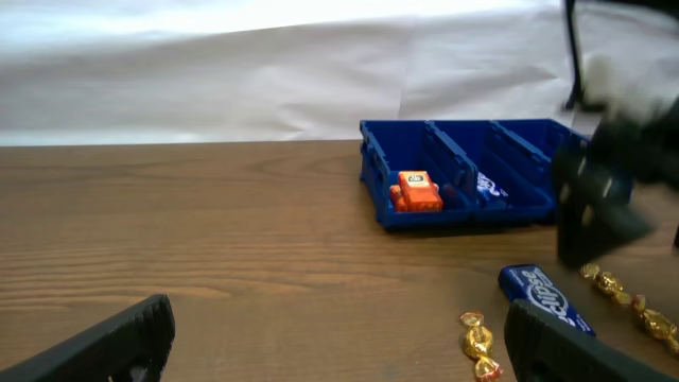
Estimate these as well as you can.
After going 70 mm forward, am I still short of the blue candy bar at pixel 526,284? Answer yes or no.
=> yes
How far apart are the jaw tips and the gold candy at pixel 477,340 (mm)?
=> Close to 224 mm.
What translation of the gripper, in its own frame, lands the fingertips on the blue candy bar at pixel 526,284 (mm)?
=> Go 162 mm to the right, 135 mm down and 174 mm forward.
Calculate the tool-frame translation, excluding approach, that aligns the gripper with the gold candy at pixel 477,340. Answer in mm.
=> To line the gripper up with the gold candy at pixel 477,340 in its own frame, it should move 107 mm to the right and 151 mm down.
